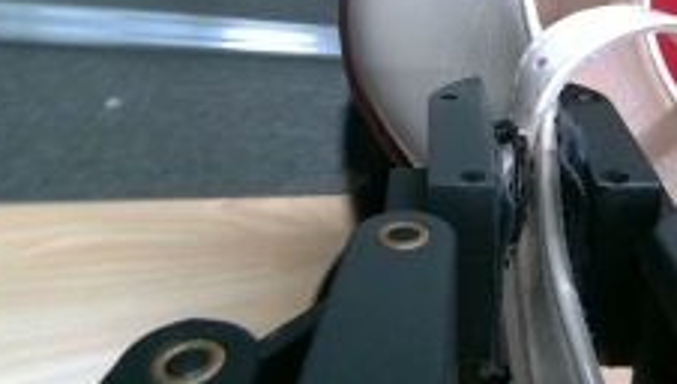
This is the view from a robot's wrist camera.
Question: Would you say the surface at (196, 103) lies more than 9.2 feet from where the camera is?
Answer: No

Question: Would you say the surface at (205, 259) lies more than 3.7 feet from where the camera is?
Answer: No

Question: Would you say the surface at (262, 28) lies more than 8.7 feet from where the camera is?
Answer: No

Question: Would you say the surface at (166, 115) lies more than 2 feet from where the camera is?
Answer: Yes

